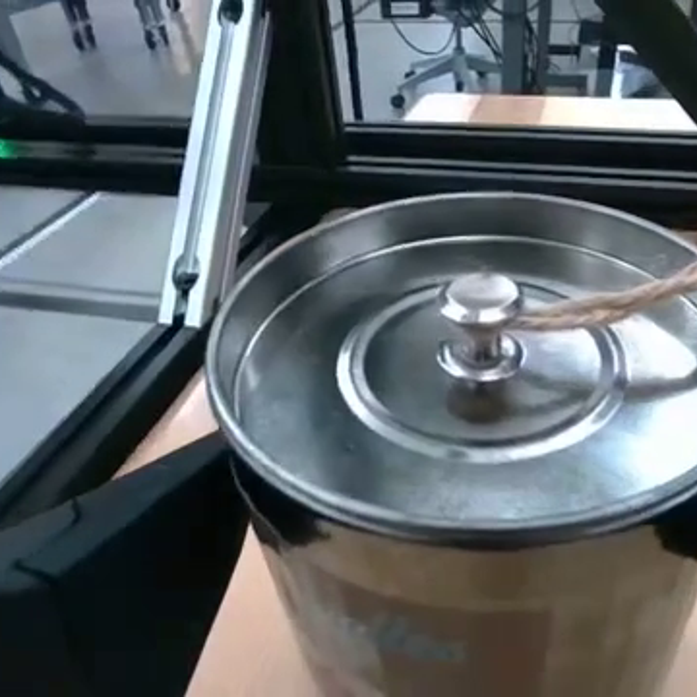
Straight-line range from the fingertips to the metal can: 28 millimetres.
